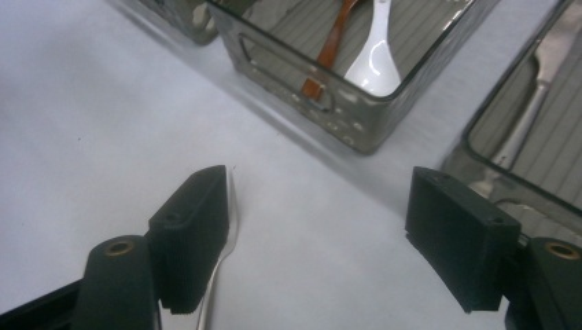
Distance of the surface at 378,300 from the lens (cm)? Somewhere near 18.9 centimeters.
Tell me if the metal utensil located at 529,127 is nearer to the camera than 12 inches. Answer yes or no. yes
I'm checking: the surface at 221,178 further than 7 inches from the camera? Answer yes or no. no
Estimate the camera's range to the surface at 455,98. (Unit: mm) It's about 235 millimeters away.
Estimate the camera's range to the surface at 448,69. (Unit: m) That's 0.245 meters.
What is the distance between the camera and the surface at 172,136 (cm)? I'd estimate 25.4 centimeters.
